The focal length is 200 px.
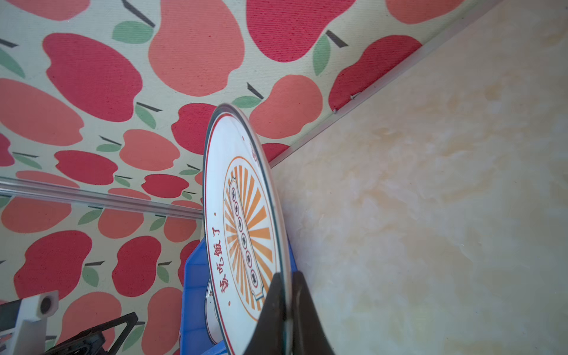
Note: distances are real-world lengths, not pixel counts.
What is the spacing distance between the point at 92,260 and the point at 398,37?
994mm

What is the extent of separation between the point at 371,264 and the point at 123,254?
820mm

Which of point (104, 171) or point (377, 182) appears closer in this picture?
point (377, 182)

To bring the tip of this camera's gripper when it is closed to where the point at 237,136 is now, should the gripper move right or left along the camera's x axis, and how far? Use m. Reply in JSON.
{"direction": "left", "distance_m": 0.033}

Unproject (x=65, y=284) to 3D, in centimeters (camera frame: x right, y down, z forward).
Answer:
(-65.1, 31.7, 58.5)

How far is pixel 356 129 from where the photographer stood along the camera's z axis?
37.3 centimetres

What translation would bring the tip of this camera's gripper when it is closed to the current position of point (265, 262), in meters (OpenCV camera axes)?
(-0.012, 0.002, 0.027)

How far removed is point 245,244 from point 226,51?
0.32 metres

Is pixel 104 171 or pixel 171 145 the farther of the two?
pixel 104 171

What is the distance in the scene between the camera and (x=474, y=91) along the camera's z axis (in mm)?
252

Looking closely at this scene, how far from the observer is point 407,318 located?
0.24 m

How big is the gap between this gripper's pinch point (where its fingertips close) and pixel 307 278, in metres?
0.31

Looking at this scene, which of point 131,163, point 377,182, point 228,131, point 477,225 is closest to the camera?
point 228,131

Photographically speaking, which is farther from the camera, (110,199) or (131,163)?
(110,199)

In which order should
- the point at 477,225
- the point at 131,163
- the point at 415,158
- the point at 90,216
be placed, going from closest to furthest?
1. the point at 477,225
2. the point at 415,158
3. the point at 131,163
4. the point at 90,216

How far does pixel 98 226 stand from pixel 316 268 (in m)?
0.77

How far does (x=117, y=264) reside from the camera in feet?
2.22

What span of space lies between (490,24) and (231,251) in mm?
405

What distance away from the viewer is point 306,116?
46.8cm

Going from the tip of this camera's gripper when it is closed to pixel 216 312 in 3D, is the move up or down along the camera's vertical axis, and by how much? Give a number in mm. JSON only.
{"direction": "down", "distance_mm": 77}

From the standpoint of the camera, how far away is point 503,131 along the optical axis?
22.2cm

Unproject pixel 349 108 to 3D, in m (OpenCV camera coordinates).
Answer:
(0.131, -0.121, 0.420)

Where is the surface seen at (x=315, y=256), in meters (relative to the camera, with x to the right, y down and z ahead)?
(0.052, 0.151, 0.370)

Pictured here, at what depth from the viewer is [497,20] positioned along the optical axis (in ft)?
0.83

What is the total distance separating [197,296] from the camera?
55.5 cm

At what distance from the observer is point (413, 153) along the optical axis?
0.946ft

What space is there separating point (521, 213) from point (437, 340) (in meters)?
0.15
